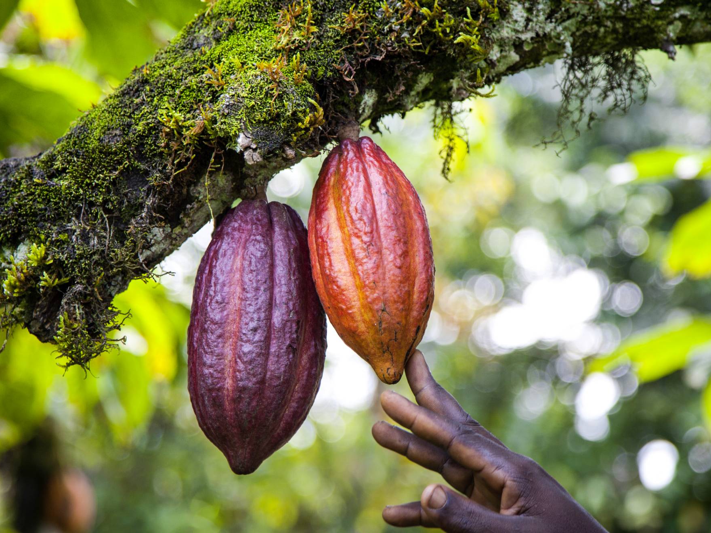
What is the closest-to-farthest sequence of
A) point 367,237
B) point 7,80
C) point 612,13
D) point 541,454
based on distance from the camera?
point 367,237 → point 612,13 → point 7,80 → point 541,454

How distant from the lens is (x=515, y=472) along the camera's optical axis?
1066 mm

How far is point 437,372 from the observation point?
11521 mm

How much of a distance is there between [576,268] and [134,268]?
989 centimetres

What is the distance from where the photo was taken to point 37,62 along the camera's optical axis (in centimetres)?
236

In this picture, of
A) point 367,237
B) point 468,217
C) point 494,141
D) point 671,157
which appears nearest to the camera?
point 367,237

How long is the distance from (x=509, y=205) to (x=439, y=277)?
6.30 feet

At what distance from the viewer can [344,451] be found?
9.02 meters

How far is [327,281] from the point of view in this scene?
1.11m

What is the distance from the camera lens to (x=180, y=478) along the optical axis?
26.7ft

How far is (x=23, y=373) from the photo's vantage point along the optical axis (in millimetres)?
2540

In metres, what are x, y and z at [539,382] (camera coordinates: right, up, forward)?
(3.61, -2.27, 11.14)

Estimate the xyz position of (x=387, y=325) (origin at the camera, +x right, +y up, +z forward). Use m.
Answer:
(0.06, -0.11, 1.07)

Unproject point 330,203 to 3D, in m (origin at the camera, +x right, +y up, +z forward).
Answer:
(-0.05, 0.13, 1.15)

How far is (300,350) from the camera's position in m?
1.18

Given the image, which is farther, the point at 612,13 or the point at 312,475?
the point at 312,475

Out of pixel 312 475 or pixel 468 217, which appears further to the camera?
pixel 312 475

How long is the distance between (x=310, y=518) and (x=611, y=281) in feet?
20.0

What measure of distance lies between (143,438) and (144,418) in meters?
5.61

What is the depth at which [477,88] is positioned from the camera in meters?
1.32

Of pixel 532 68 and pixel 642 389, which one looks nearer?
pixel 532 68

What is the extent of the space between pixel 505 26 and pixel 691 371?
262 cm

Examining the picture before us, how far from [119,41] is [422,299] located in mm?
1513
